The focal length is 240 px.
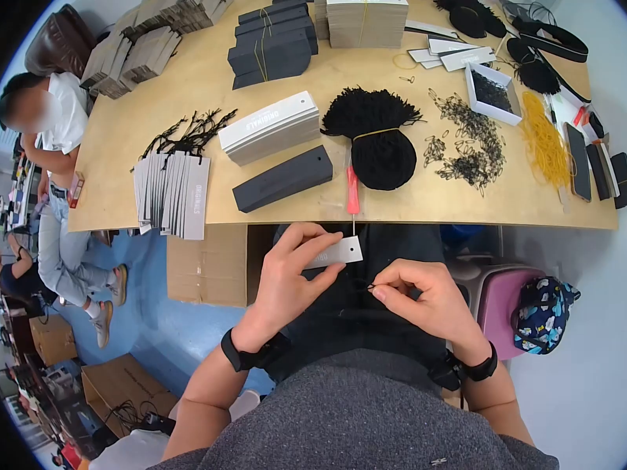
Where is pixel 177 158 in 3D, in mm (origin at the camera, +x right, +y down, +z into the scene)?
(-221, -123, 330)

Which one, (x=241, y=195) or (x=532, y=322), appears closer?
(x=241, y=195)

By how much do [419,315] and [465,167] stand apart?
22.2cm

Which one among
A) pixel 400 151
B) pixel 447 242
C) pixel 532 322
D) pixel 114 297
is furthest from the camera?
pixel 114 297

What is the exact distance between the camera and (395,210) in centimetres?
30.0

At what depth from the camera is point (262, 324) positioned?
268 mm

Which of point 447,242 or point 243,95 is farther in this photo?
point 447,242

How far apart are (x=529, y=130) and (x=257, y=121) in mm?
453

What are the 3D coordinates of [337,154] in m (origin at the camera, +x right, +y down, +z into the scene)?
(0.031, -0.111, 0.318)

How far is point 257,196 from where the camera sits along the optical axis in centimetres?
28.4

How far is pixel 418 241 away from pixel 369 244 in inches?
4.71

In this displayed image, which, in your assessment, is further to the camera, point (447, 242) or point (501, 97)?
point (447, 242)

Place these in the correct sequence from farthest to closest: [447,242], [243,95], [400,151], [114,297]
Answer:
[114,297] > [447,242] > [243,95] > [400,151]

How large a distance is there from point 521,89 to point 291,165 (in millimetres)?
480

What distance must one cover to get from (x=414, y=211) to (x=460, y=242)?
811 mm

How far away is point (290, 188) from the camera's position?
0.937ft

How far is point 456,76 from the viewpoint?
11.93 inches

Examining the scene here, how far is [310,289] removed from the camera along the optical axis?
27.4 centimetres

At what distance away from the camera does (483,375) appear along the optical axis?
211 mm

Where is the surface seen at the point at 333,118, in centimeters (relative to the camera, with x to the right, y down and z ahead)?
(2.6, -16.3, 30.7)

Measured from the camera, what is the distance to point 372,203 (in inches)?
11.96

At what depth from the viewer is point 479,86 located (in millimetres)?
286

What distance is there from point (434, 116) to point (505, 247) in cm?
89.0
